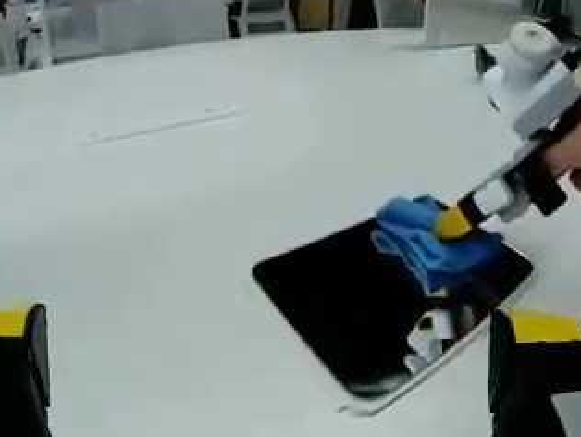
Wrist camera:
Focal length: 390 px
**What's the depth of the surface at x=41, y=195 in this frame? Use a full sentence.**
Along the camera's viewing axis, the surface at x=41, y=195 is 434 mm out.

**What's the depth of the surface at x=208, y=147 in this frame? Use a full sentence.**
Along the camera's viewing axis, the surface at x=208, y=147 is 554 mm out.

**What's the depth of the surface at x=61, y=67 in this frame? Use a full sentence.**
Along the camera's viewing axis, the surface at x=61, y=67 is 992 mm out.

**What's the depth of the surface at x=333, y=402 in this frame? Use a full sentence.**
Along the camera's viewing axis, the surface at x=333, y=402 is 247 mm out.

**What's the depth of the surface at x=267, y=319 in this frame? Use a full sentence.**
Along the camera's viewing axis, the surface at x=267, y=319 is 306 mm out.

**What's the depth of the surface at x=433, y=308 in this frame? Use a full sentence.**
Along the camera's viewing axis, the surface at x=433, y=308 is 308 mm out.

**How far into the scene is the surface at x=404, y=176, counting from the camera? Tell me briefly.**
The depth at the surface at x=404, y=176 is 489 mm.

